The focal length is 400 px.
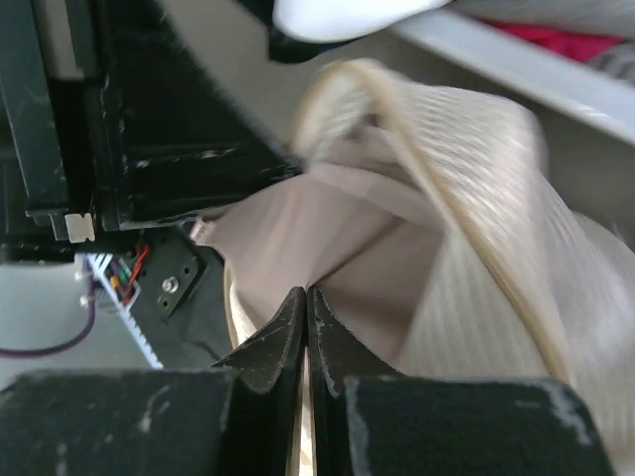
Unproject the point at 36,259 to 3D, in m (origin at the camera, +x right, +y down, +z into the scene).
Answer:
(-0.201, 0.016, 0.280)

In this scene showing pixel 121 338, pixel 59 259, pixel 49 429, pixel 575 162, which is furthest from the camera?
pixel 121 338

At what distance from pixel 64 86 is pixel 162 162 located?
1.54 inches

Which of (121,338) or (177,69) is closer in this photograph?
(177,69)

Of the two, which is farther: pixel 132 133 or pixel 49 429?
pixel 132 133

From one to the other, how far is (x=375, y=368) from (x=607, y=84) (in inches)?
4.56

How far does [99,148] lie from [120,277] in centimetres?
31.4

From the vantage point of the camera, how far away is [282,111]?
310 millimetres

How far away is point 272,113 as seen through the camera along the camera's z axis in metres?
0.32

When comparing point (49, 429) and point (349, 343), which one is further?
point (349, 343)

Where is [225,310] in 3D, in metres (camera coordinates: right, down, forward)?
(-0.074, 0.058, 0.317)

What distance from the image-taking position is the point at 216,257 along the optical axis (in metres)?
0.33

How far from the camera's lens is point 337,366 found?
7.7cm

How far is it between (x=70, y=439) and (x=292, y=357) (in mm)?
56

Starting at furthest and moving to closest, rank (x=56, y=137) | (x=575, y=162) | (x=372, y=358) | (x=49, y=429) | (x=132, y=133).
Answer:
(x=575, y=162) > (x=132, y=133) > (x=56, y=137) > (x=372, y=358) > (x=49, y=429)

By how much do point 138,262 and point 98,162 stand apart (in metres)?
0.28

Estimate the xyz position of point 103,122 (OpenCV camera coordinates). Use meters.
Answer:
(-0.064, -0.034, 0.117)

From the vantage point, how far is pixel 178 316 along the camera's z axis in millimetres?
352

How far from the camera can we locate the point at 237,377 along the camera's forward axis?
0.03 metres

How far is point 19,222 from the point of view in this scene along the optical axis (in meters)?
0.26

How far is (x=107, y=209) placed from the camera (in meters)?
0.13

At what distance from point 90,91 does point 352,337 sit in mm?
99

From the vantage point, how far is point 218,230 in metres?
0.17
